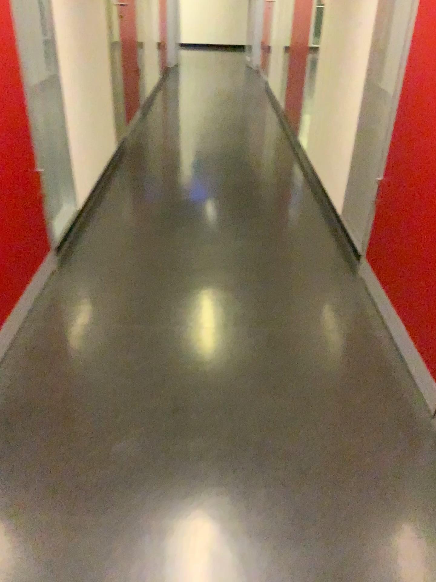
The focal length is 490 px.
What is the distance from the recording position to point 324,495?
135cm

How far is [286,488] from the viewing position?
4.46 ft

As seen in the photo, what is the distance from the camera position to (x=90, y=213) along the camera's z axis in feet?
9.75

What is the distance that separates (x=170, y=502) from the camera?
1.31 meters

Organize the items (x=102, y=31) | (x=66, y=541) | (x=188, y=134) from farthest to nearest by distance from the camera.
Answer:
(x=188, y=134) → (x=102, y=31) → (x=66, y=541)

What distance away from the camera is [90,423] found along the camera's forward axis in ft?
5.06

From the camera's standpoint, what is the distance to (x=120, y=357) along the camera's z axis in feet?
5.99

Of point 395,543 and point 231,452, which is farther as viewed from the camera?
point 231,452

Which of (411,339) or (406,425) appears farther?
(411,339)

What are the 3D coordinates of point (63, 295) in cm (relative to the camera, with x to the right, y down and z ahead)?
(-68, 5, 216)

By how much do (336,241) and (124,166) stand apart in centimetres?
184

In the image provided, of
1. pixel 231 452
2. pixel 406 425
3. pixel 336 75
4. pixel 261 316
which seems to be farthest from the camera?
pixel 336 75

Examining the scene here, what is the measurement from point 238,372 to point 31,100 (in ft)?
5.66

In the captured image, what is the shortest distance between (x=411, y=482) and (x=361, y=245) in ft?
4.08

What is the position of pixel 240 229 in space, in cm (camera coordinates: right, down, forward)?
(14, -32, 285)

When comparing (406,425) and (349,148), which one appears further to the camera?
(349,148)

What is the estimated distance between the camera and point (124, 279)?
231 cm

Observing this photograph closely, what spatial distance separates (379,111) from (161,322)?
135 cm

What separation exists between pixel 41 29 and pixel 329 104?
173 cm

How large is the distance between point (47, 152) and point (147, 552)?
6.73ft

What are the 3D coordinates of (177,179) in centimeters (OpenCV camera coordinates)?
(-29, -77, 355)

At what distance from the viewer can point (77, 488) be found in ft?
4.40

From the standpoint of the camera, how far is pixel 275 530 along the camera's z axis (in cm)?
125
